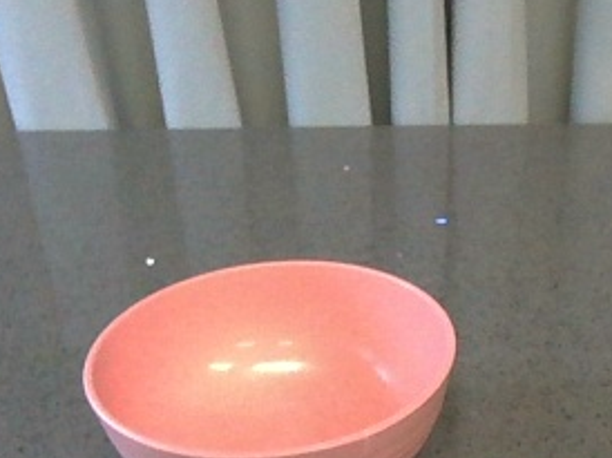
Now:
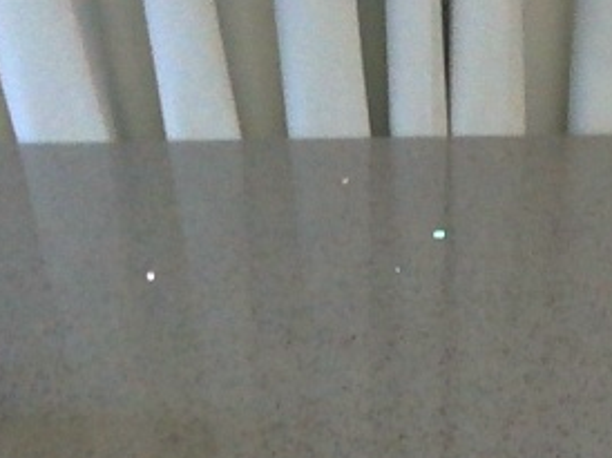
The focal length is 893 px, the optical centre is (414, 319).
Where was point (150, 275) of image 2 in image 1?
[150, 261]
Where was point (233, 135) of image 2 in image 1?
[234, 123]
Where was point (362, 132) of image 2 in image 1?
[364, 121]
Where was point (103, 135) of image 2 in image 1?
[103, 123]
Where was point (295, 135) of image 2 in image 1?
[297, 123]
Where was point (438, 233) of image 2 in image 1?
[441, 219]
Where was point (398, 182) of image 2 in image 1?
[400, 169]
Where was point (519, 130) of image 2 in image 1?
[521, 119]
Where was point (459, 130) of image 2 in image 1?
[461, 119]
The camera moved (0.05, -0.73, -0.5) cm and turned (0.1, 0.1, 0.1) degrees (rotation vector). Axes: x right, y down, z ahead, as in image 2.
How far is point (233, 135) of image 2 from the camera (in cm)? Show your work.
In image 1: (234, 123)
Lens distortion: small
With the camera's turn undone = (234, 123) rotated by (-0.1, -0.1, -0.1) degrees = (232, 125)
Parallax in y = 125 - 135 = -10 px
Pixels from centre = 125 - 319 = -194 px
Depth = (focal length * move down - pixels from centre * move ahead) / parallax = (893 * (-0.73) - (-194) * (-0.5)) / (-10) = (-651.89 - 97) / (-10) = -748.89 / (-10) = 74.9 cm
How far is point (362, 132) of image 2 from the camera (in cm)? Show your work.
In image 1: (364, 121)
Lens distortion: small
With the camera's turn undone = (364, 121) rotated by (-0.1, -0.1, -0.1) degrees = (362, 123)
Parallax in y = 123 - 132 = -9 px, too small to triangulate
Depth ≈ 73.1 cm
